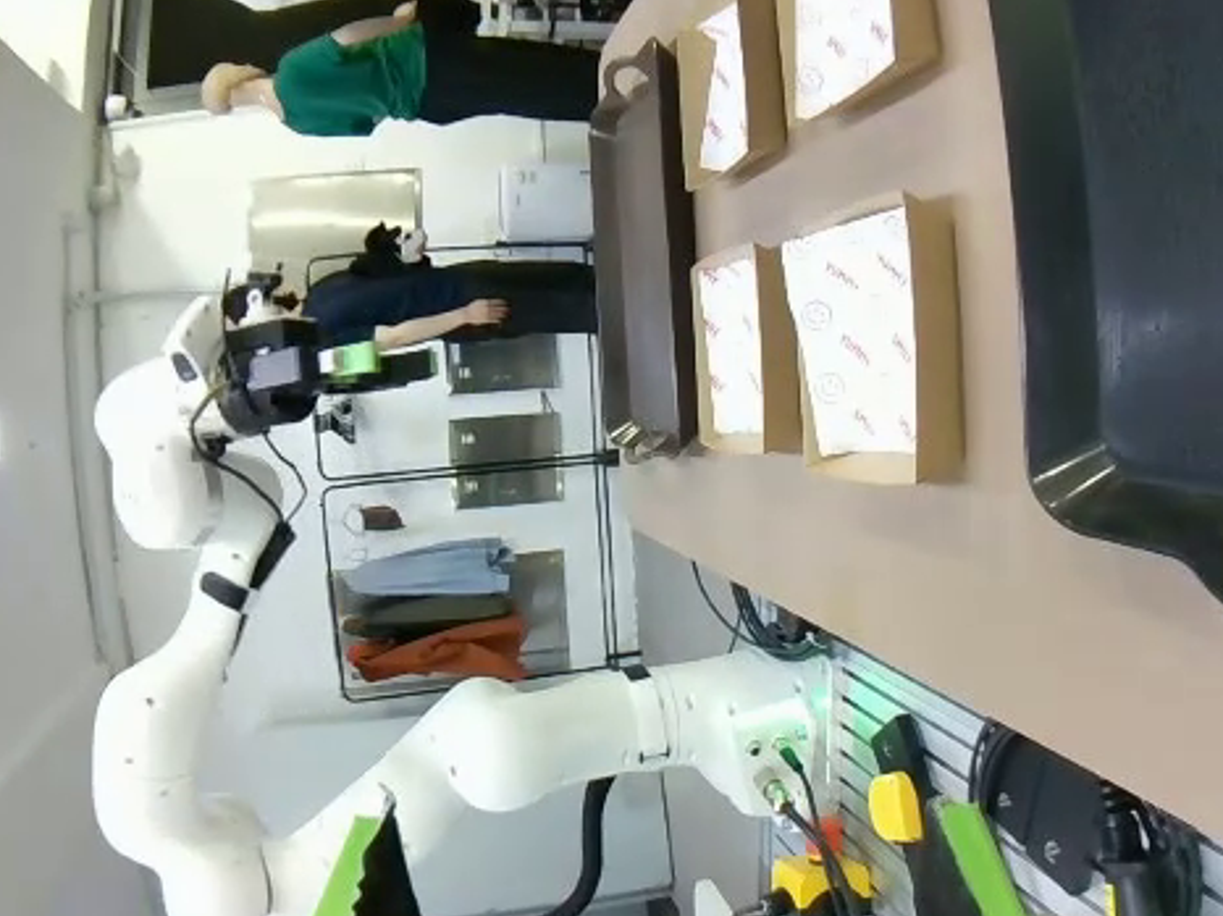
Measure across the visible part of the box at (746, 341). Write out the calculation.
Physical size ≈ 14.8 cm
Endpoints: (743, 248), (751, 452)
Apparent size = √((751 - 743)² + (452 - 248)²) = 204 px
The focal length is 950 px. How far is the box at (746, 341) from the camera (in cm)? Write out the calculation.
Distance from the camera = focal length × physical size / apparent size = 950 × 14.8 / 204 = 68.9 cm
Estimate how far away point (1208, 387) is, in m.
0.285
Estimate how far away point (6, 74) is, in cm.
258.5
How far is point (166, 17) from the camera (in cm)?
361.7
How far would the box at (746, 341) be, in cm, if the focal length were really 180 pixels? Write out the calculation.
Distance from the camera = focal length × physical size / apparent size = 180 × 14.8 / 204 = 13.1 cm
